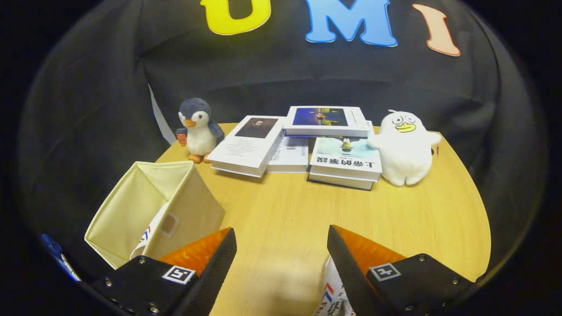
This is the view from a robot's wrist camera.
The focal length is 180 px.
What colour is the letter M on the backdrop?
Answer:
The letter M is blue.
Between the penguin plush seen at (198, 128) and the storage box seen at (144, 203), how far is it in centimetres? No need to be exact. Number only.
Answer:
30
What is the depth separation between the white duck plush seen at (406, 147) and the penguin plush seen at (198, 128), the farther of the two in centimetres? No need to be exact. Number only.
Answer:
18
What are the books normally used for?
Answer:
They are normally used for reading.
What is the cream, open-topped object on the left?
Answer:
A storage box
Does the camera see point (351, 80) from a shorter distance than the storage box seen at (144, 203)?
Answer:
Nope
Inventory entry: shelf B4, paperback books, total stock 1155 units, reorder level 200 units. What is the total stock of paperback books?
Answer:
The total stock of paperback books is 1155 units.
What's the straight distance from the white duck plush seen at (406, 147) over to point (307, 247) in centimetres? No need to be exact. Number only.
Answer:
33
